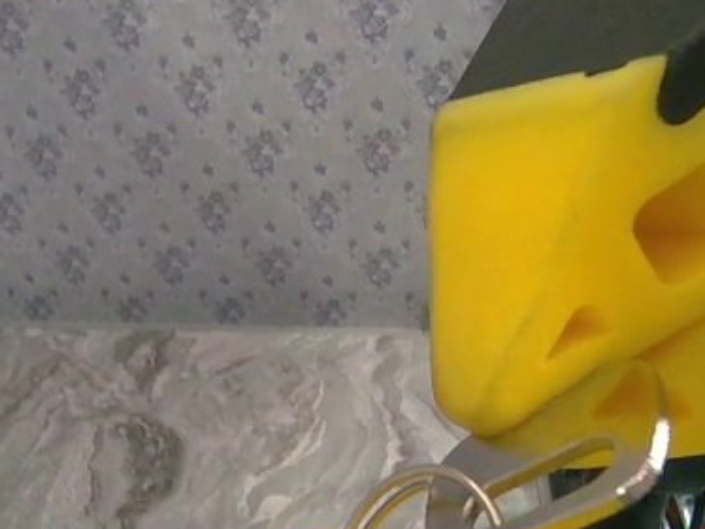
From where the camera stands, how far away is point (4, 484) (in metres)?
0.583

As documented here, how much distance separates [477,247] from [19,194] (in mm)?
806

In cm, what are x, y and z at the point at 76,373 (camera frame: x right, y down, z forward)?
(-26.9, 10.6, 70.7)

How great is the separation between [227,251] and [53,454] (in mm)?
287

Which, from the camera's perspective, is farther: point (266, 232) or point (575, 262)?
point (266, 232)

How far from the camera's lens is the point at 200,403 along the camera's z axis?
26.02 inches

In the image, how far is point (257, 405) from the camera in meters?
0.658

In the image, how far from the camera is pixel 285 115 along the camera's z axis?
0.725 meters

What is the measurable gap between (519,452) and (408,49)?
64.5 centimetres

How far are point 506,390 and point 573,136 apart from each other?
2.7 cm

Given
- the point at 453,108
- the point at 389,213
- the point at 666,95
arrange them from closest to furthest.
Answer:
the point at 666,95 < the point at 453,108 < the point at 389,213

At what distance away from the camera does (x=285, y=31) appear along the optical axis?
686mm

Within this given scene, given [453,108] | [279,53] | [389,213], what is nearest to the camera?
[453,108]

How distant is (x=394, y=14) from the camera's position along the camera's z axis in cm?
67.0

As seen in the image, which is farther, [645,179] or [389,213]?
[389,213]

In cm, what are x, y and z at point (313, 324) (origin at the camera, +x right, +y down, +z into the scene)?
(-4.5, 6.9, 84.4)

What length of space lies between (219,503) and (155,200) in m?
0.354

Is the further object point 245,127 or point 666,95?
point 245,127

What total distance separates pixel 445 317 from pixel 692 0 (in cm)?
4.1

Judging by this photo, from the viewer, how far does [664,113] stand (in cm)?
6.6

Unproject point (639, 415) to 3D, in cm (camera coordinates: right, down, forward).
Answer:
(2.7, 1.4, 6.9)

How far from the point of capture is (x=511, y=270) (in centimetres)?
7.7

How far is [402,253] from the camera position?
78.9 cm
